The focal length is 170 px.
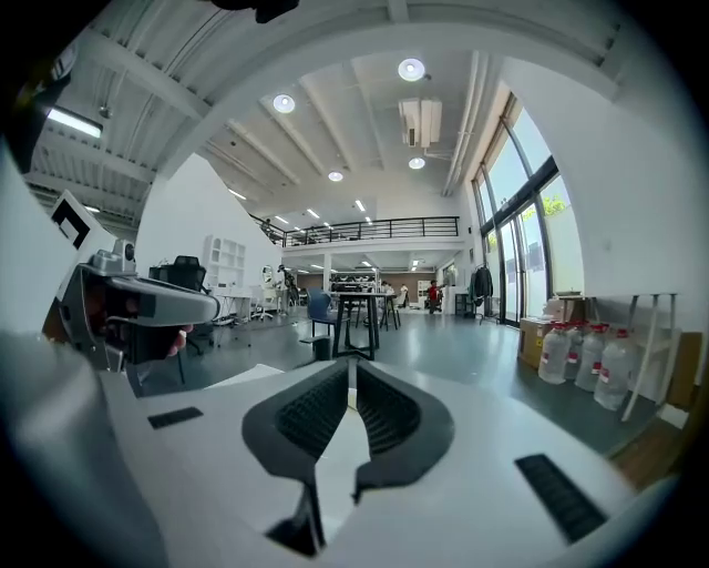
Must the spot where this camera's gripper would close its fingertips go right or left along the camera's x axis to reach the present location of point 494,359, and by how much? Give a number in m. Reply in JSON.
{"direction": "right", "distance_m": 1.612}

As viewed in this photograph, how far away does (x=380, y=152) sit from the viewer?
16.662ft

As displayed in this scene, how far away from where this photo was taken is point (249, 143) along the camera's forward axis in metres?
4.49

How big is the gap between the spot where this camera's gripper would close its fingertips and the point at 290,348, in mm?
2174

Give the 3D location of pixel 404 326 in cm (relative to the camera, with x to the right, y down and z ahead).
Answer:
(107.4, 96.9, 350.0)

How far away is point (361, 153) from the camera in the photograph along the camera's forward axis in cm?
544.3

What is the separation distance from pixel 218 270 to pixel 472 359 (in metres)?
4.82

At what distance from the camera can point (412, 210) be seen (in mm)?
5956

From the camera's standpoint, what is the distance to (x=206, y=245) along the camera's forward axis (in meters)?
2.89

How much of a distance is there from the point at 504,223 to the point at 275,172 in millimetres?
8615

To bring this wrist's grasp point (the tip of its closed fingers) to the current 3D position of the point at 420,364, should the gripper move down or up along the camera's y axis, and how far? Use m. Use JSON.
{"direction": "down", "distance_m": 0.820}

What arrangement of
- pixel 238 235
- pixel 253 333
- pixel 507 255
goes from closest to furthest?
1. pixel 253 333
2. pixel 507 255
3. pixel 238 235

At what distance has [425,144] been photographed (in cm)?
384.2

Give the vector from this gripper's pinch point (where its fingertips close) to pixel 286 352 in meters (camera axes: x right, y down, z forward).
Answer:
(-0.821, 0.786, 1.732)

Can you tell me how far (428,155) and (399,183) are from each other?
192.3cm

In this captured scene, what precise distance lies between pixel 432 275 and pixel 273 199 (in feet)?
28.54

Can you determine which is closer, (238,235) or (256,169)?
(238,235)

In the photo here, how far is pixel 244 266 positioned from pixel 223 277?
0.69 meters

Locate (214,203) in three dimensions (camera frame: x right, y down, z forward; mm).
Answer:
(-3225, -1797, 2945)

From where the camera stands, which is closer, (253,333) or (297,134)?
(253,333)

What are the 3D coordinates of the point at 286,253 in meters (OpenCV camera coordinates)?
(-3.106, -1.290, 7.154)

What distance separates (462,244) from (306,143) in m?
6.64

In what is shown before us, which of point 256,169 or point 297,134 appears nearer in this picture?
point 297,134

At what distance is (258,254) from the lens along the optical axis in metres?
4.42

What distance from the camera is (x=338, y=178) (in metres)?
5.33

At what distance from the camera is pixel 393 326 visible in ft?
11.59

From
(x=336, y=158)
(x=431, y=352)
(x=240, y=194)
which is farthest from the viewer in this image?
(x=240, y=194)
